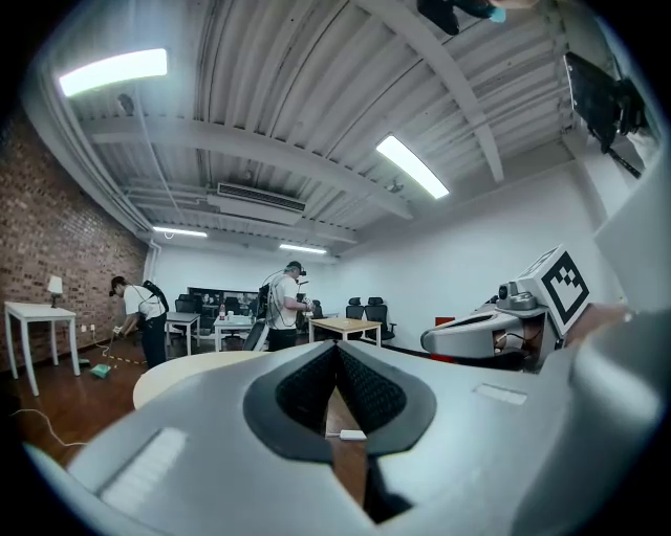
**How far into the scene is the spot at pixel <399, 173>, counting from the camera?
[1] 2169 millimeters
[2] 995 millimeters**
1

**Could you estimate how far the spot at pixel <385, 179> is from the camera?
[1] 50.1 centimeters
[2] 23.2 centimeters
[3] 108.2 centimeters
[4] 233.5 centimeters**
4

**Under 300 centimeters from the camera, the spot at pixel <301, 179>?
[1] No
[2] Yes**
2

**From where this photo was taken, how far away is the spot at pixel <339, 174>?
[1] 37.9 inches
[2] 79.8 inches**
2

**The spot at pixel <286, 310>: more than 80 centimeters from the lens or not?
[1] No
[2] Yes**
2

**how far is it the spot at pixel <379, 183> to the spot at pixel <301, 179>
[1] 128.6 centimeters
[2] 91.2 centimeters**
1

